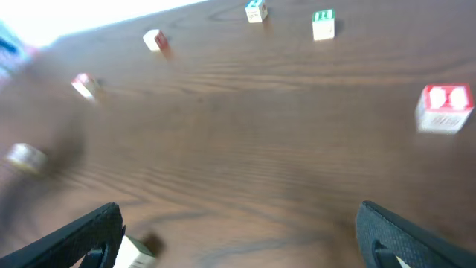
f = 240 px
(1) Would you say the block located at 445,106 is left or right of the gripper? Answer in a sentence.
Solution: In the photo, the block located at 445,106 is found to the right of the gripper.
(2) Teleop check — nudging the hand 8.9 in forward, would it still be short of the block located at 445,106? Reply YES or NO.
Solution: NO
